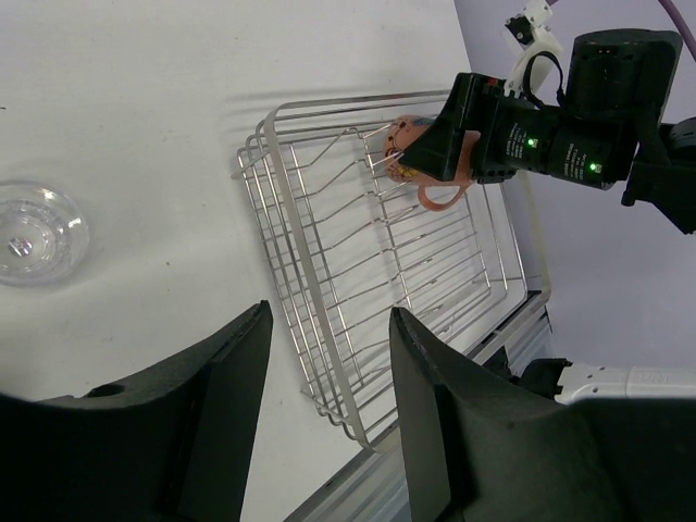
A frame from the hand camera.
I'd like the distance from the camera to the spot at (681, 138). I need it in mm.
321 millimeters, roughly.
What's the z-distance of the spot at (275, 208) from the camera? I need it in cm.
The spot at (275, 208) sits about 44 centimeters away.
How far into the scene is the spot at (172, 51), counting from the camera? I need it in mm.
The spot at (172, 51) sits about 386 millimeters away.
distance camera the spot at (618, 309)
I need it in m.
That's 0.75 meters.
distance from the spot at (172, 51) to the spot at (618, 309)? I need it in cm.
Approximately 78 centimeters.
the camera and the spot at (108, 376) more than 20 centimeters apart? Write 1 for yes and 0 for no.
1
